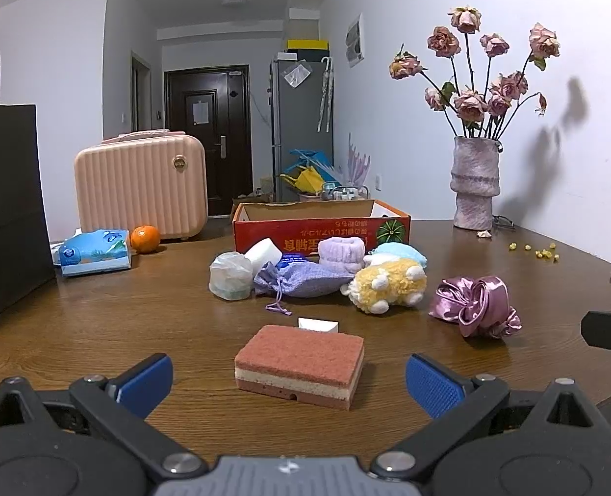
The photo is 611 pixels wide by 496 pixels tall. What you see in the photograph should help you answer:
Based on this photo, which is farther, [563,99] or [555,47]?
[563,99]

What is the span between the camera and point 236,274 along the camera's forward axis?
1.546 feet

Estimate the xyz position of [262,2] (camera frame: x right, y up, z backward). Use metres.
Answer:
(-0.459, 2.839, -3.527)

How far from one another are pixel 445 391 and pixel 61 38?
350.1 centimetres

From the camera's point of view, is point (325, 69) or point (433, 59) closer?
point (433, 59)

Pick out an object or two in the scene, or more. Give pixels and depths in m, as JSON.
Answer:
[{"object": "wooden table", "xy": [95, 330], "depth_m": 0.387}]

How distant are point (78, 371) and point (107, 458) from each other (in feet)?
1.071

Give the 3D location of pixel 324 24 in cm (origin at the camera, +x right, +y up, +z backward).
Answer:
(21.5, 230.9, -327.8)

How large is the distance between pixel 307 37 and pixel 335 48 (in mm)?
910

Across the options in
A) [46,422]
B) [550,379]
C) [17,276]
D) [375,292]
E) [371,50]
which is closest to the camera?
[46,422]

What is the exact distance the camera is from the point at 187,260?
25.84 inches

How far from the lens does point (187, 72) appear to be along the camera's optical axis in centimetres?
445.0

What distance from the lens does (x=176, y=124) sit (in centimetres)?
463.6

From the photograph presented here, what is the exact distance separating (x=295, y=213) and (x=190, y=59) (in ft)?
15.020

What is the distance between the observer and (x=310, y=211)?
0.870 meters

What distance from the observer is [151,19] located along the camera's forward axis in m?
3.579

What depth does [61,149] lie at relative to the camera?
8.163ft

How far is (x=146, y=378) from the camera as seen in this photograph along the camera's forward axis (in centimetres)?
11.1
